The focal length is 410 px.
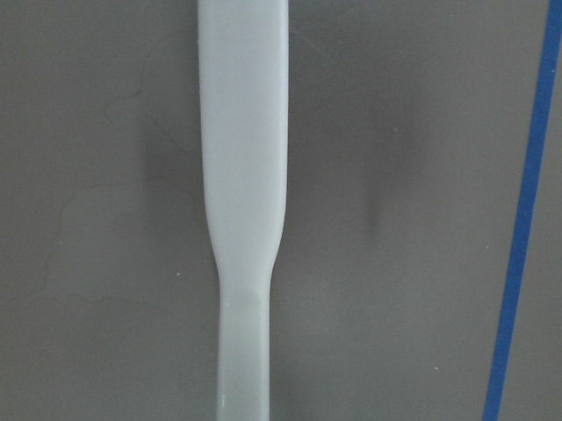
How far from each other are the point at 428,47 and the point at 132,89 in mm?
168

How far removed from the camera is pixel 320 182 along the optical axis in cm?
23.9

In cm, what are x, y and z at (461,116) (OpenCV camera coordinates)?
(10.3, -5.4, 23.3)

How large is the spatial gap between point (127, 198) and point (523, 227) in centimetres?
23.7

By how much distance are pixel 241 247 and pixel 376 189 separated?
9.0 centimetres

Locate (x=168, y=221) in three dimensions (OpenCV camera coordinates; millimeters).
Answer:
(-68, 7, 241)

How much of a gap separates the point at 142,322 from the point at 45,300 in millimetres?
60

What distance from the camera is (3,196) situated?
236 mm

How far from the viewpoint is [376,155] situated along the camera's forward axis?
236 millimetres

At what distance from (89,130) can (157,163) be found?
4.2cm

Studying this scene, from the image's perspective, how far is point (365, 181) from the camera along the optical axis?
239 millimetres

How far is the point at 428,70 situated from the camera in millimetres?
229

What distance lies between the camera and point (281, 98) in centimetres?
18.3

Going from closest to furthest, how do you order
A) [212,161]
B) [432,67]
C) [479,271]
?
[212,161] → [432,67] → [479,271]

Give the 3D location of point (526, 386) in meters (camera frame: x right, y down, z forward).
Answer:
(0.159, 0.115, 0.263)

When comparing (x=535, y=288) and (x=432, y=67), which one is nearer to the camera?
(x=432, y=67)

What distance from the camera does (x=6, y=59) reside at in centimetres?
22.3

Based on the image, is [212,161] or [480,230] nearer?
[212,161]

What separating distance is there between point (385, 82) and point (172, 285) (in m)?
0.17

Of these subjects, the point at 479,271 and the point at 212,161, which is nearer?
the point at 212,161

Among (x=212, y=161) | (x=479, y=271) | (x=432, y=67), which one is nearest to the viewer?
(x=212, y=161)

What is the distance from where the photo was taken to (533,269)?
25.0 cm

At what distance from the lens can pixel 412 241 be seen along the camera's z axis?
0.806 feet
